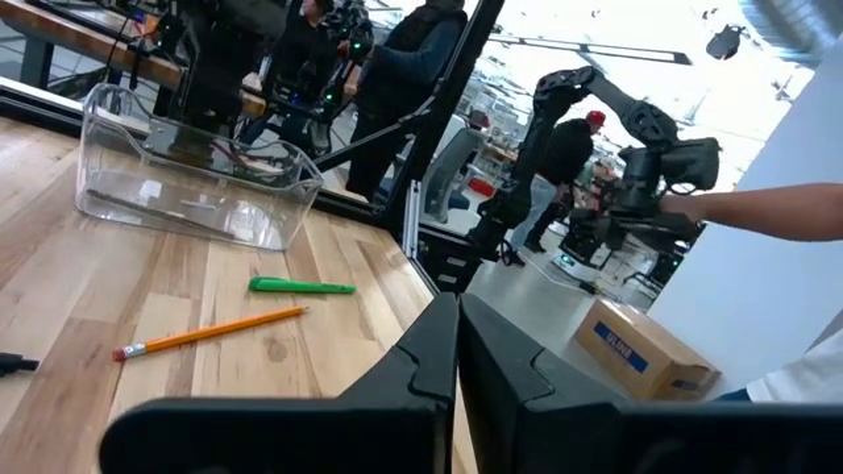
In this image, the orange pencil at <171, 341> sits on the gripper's left.
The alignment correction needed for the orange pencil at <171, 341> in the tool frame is 20.8 cm left and 13.2 cm down.
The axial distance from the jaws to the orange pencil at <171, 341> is 18.6 cm.
